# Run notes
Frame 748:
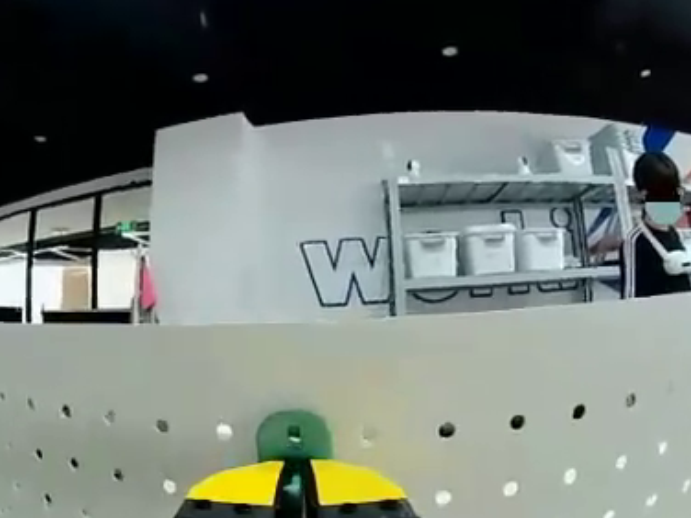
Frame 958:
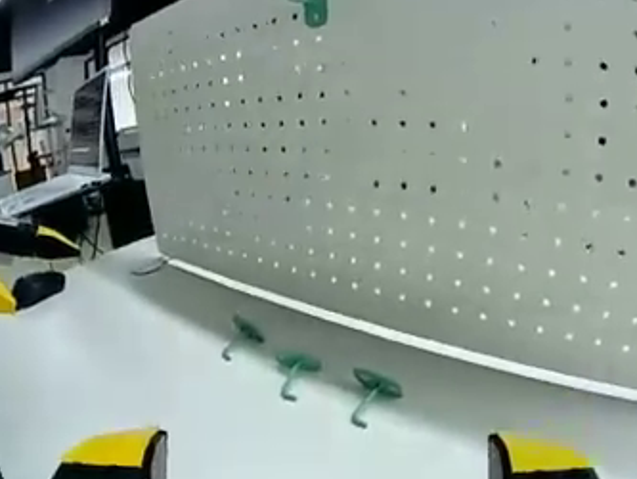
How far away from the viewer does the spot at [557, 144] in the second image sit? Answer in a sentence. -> From the lens, the spot at [557, 144] in the second image is about 0.8 feet away.
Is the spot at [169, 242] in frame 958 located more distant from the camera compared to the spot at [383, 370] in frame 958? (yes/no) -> yes
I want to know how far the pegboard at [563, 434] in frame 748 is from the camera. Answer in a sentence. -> The pegboard at [563, 434] in frame 748 sits 0.4 feet from the camera.
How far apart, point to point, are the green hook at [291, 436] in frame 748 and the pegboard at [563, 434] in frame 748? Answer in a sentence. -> From the green hook at [291, 436] in frame 748 to the pegboard at [563, 434] in frame 748 it is 0.3 feet.
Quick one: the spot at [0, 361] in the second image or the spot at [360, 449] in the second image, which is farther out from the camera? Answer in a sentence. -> Between the spot at [0, 361] in the second image and the spot at [360, 449] in the second image, the one that lies farther from the camera is the spot at [0, 361] in the second image.
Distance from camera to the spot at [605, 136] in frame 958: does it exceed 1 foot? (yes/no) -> no
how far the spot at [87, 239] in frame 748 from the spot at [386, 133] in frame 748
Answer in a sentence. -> The vector from the spot at [87, 239] in frame 748 to the spot at [386, 133] in frame 748 has a length of 9.6 feet.
